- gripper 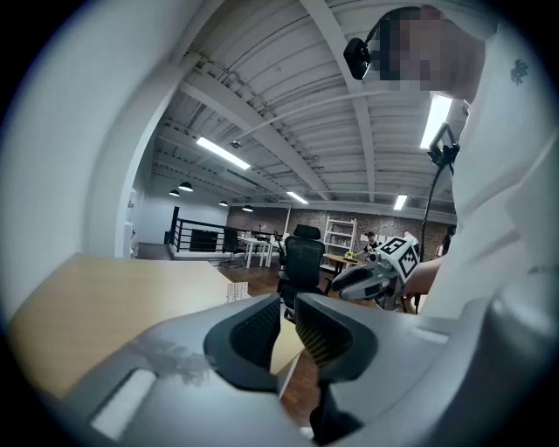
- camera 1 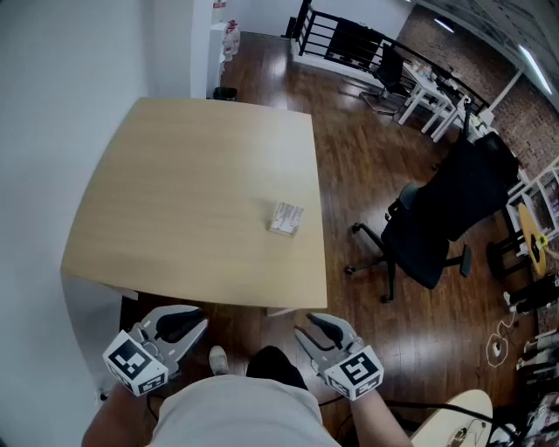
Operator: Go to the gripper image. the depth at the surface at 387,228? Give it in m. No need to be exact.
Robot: 3.8
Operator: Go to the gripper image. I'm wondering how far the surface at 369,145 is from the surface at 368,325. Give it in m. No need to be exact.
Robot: 2.6
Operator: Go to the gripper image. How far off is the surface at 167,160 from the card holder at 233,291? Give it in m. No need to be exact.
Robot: 5.3
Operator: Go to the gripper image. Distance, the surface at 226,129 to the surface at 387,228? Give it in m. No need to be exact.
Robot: 5.4
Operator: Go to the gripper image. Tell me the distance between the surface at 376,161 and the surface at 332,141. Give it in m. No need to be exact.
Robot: 1.1
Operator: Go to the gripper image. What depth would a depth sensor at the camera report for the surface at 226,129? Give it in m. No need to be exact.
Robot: 2.3
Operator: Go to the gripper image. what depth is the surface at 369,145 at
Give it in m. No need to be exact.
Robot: 1.8
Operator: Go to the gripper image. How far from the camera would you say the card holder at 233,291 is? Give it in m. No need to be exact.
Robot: 0.5
